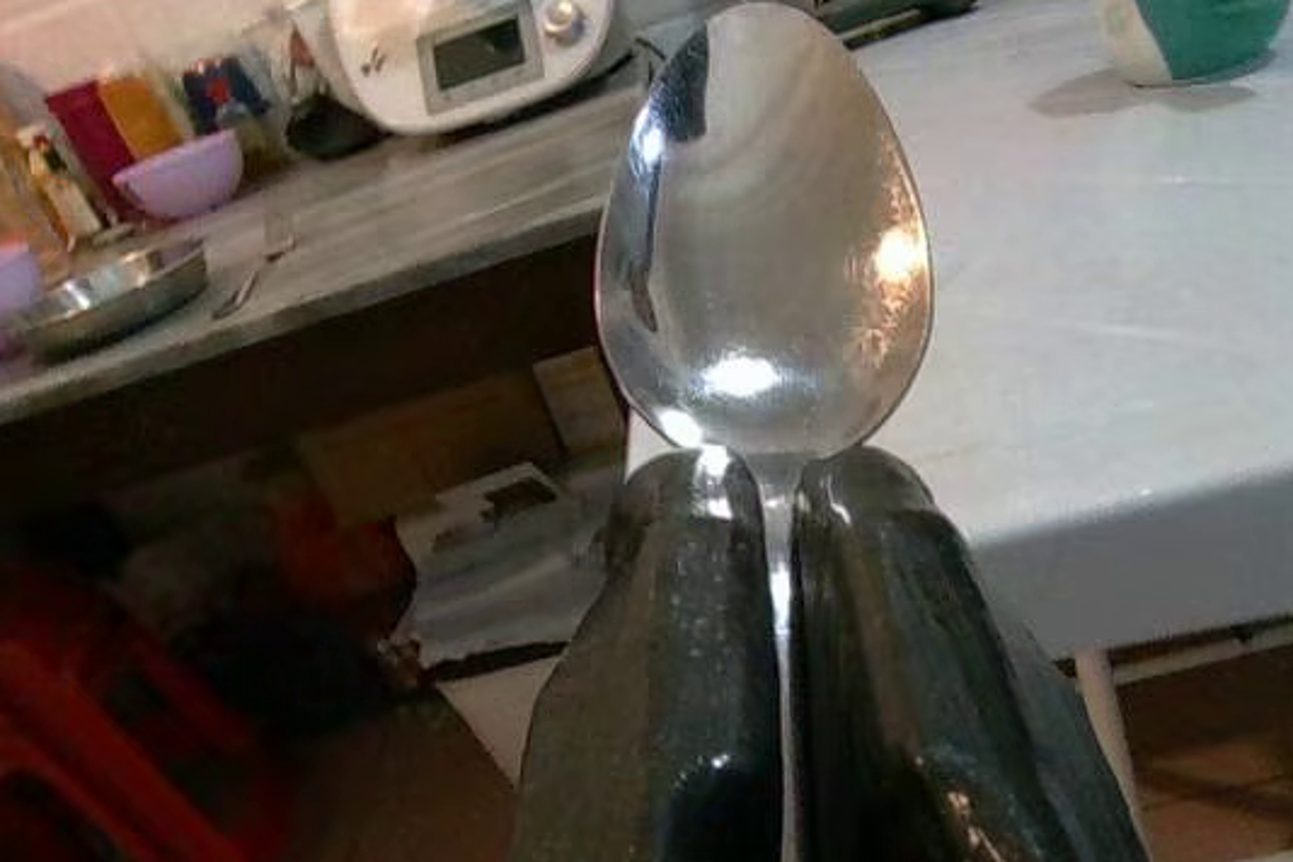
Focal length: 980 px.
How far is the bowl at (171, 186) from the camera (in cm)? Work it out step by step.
Real size ≈ 11.9 cm
Edges: (133, 202), (241, 158)
Size in the image = sqrt((241 - 133)^2 + (202 - 158)^2) = 117 px
Depth = focal length * real size / size in the image = 980 * 11.9 / 117 = 99.7 cm
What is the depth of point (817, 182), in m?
0.11
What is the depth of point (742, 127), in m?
0.11
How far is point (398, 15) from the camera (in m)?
0.94
